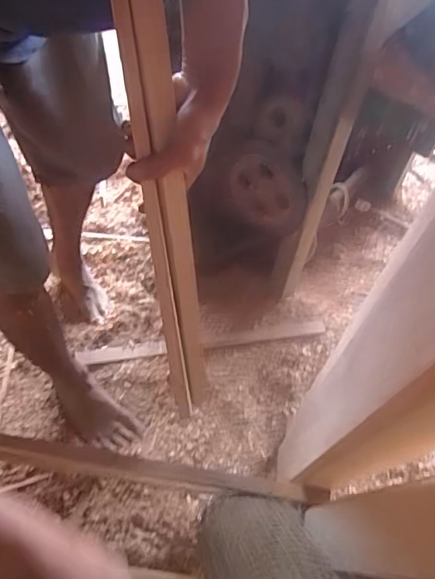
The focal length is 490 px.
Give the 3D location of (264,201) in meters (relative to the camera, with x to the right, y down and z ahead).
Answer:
(0.086, -0.160, 0.933)

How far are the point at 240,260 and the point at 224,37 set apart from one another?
71.1cm

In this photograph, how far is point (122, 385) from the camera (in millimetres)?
946

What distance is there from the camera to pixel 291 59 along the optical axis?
0.775 meters

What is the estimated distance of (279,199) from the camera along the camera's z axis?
90.5 cm

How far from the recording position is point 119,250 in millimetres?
1199

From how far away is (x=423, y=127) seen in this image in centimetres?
76.4

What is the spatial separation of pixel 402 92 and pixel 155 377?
2.109ft

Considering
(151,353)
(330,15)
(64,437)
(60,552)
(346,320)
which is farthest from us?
(346,320)

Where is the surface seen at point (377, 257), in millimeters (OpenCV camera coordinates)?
(427, -80, 1341)

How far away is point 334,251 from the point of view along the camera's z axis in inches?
53.48

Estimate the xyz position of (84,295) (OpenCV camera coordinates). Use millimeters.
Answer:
(-290, 17, 1064)

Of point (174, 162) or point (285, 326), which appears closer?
point (174, 162)

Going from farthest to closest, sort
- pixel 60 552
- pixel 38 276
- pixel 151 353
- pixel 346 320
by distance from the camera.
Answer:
pixel 346 320, pixel 151 353, pixel 38 276, pixel 60 552

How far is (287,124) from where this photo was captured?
0.842 m

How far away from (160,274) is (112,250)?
687 mm

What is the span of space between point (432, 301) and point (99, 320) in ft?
2.925

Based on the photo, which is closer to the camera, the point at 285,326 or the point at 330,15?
the point at 330,15

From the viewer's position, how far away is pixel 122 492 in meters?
0.787

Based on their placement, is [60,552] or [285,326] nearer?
[60,552]

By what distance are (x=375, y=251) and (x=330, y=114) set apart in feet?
2.229

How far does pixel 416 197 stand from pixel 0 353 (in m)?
1.262

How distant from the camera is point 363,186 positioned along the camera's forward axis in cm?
143.4
